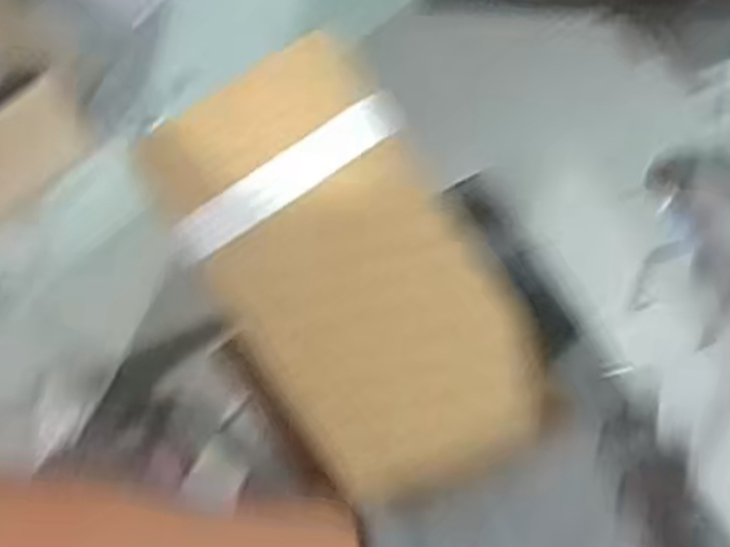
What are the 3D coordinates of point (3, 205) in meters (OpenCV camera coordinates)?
(-0.434, -0.081, 1.105)

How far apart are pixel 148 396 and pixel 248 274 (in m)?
0.919

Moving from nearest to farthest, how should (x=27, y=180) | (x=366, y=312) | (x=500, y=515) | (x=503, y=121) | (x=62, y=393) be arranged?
(x=500, y=515)
(x=366, y=312)
(x=27, y=180)
(x=62, y=393)
(x=503, y=121)

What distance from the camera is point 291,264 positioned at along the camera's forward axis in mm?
412

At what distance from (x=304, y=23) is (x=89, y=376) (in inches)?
22.59

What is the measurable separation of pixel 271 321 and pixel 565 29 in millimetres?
1078

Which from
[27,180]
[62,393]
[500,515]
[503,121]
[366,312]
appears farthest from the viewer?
[503,121]

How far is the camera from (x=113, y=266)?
120.9cm

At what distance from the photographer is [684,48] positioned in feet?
4.453

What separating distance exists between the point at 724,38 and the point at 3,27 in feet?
3.275

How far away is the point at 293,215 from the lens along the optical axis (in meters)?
0.412

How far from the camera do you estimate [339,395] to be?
1.346 feet

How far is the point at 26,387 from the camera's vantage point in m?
1.236

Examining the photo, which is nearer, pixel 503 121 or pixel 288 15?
pixel 288 15

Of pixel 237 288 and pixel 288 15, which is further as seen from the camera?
pixel 288 15

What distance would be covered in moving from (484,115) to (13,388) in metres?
0.784

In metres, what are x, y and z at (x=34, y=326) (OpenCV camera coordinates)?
(-0.435, 0.070, 1.207)

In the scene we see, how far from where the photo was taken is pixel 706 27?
1.345m

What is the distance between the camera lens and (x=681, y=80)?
1390 millimetres

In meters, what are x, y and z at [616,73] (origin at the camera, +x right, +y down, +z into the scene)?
(0.375, -0.298, 1.387)

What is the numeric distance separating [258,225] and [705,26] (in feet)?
3.704

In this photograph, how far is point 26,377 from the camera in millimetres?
1230
